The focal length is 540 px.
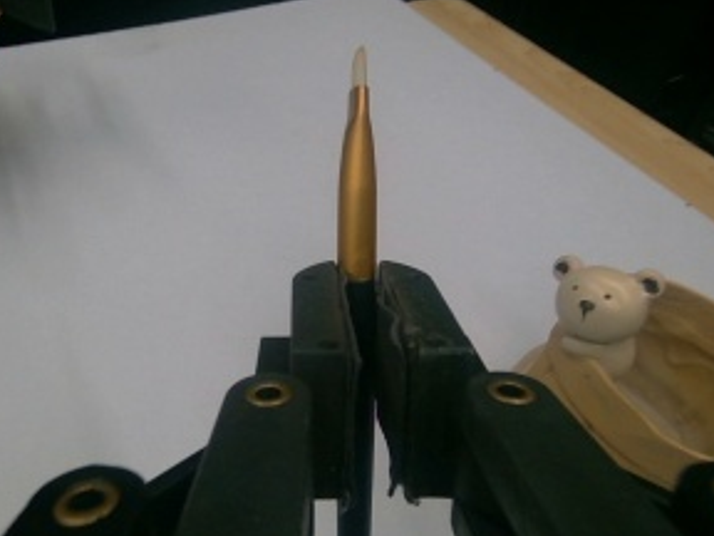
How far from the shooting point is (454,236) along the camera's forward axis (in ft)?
1.118

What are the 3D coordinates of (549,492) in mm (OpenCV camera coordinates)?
(18, 21, 52)

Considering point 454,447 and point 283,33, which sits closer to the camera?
point 454,447

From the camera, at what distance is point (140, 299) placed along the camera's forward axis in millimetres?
285

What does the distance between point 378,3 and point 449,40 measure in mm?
99

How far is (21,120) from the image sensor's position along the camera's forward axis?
385 millimetres

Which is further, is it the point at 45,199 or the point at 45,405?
the point at 45,199

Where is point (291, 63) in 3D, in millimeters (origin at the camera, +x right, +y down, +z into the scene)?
(-59, -180, 473)

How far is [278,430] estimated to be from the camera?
60 mm

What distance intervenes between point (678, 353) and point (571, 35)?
1492 mm

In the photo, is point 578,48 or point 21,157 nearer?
point 21,157

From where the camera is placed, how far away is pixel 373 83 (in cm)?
46.0

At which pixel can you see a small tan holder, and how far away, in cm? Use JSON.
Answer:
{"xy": [710, 390], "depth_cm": 22.5}

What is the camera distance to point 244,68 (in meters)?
0.460

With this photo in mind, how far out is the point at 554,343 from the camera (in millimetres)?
210

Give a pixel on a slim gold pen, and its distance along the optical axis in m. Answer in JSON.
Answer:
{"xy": [358, 182], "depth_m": 0.087}

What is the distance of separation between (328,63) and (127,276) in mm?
281

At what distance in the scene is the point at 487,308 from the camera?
30.4cm

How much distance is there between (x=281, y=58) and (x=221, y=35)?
0.069 metres
